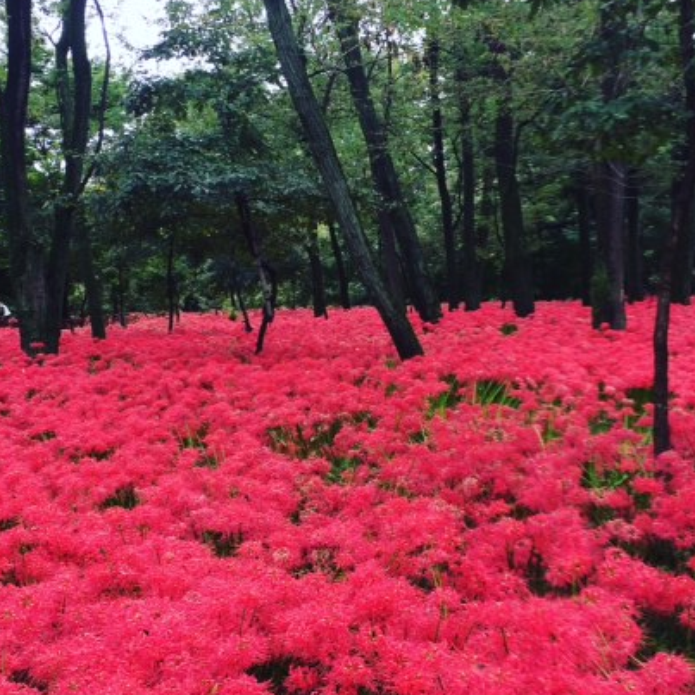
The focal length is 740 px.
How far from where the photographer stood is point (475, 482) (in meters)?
5.35

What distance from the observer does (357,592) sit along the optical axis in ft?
12.7

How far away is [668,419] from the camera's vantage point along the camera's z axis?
20.3 feet

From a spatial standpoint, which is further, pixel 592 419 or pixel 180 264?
pixel 180 264

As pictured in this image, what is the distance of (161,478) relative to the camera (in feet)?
19.8

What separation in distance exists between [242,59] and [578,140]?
347 inches

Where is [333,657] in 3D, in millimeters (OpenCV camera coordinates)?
(-67, 1432, 3425)

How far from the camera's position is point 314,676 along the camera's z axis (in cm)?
332

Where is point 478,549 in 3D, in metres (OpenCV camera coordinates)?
(0.77, 1.19, 4.40)

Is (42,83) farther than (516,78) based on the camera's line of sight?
Yes

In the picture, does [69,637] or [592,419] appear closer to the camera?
[69,637]

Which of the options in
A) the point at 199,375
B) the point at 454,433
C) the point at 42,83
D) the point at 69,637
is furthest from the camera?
the point at 42,83

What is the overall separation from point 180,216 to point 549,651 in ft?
34.8

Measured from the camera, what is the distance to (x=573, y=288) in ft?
105

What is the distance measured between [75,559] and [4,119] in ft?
38.5

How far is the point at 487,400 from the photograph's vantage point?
8303mm

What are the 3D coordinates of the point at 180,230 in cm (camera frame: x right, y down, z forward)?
(-309, -217, 1339)

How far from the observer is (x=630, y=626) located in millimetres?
3409

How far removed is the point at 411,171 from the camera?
2463cm

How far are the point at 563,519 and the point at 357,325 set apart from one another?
11647mm

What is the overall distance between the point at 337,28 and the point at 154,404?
7.57 m

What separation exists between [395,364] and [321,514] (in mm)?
4983

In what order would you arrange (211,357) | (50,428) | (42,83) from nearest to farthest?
1. (50,428)
2. (211,357)
3. (42,83)
